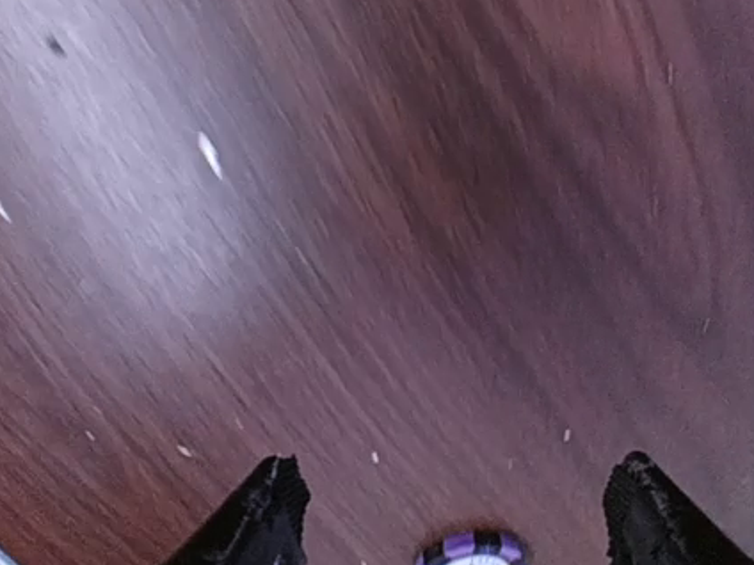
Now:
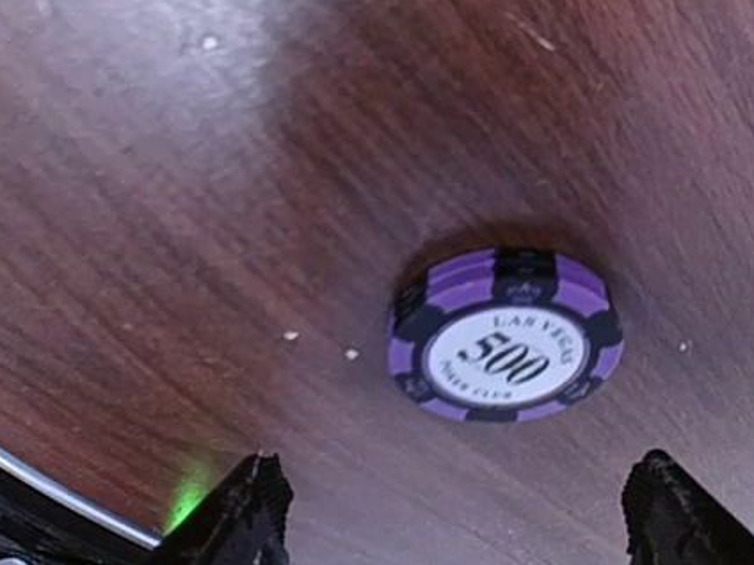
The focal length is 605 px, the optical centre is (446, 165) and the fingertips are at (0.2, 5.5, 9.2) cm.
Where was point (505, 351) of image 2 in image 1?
out of view
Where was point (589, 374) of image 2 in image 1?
out of view
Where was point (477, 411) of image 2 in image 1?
out of view
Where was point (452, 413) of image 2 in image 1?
out of view
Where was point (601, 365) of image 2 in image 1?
out of view
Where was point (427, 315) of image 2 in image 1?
[442, 559]
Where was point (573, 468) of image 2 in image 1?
out of view
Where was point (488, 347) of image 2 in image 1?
out of view
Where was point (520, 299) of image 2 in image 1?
[484, 551]
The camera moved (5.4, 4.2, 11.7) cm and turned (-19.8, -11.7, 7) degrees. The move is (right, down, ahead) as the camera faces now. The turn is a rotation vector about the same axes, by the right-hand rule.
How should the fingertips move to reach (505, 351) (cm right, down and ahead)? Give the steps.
Match in image 1: out of view, so can't triangulate
Depth by eye ~ 9.6 cm
Right of the camera = (x - centre x) * depth / focal length = (505 - 446) * 9.6 / 605 = 0.9 cm
Down from the camera = (y - centre y) * depth / focal length = (351 - 165) * 9.6 / 605 = 3.0 cm
Offset = (right, down, depth) - fingertips = (0.9, 3.0, 9.6) - (0.2, 5.5, 9.2) = (0.7, -2.5, 0.4) cm
Between the fingers? no
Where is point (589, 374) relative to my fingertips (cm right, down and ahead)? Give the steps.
Match in image 1: out of view, so can't triangulate
Depth by eye ~ 10.0 cm
Right of the camera ~ 2.5 cm
Down from the camera ~ 3.7 cm
Offset = (right, down, depth) - fingertips = (2.5, 3.7, 10.0) - (0.2, 5.5, 9.2) = (2.3, -1.8, 0.8) cm
Between the fingers? maybe
